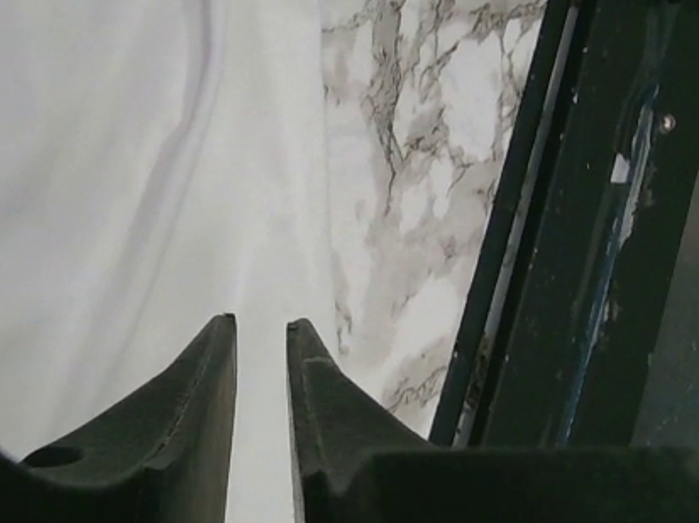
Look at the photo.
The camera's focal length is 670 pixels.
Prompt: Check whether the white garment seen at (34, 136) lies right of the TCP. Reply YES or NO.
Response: NO

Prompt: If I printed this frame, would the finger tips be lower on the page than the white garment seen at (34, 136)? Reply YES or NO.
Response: YES

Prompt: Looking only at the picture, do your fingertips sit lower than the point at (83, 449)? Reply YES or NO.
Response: NO

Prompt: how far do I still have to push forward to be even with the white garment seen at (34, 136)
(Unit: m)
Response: 0.076m

